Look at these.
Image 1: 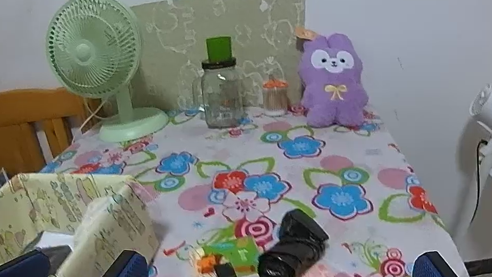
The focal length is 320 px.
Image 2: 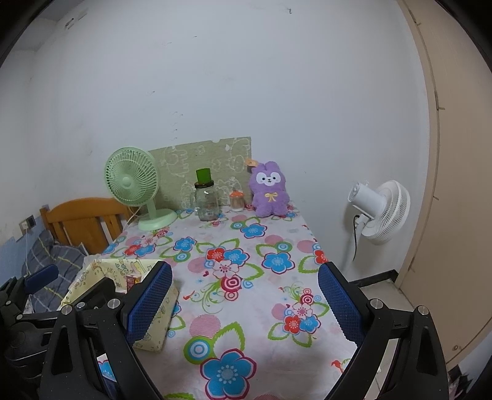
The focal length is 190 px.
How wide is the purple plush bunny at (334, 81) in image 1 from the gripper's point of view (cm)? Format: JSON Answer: {"estimate_cm": 12.7}
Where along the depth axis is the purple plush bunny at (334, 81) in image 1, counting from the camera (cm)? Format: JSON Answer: {"estimate_cm": 63.0}
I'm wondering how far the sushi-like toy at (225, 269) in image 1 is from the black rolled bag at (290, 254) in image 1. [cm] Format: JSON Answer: {"estimate_cm": 6.7}
